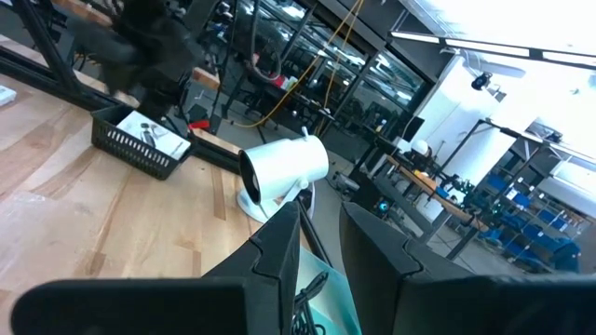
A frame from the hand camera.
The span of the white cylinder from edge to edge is 9.0 centimetres.
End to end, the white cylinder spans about 17.0 centimetres.
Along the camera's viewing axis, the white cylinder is 54.9 centimetres out.
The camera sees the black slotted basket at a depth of 46.9 centimetres.
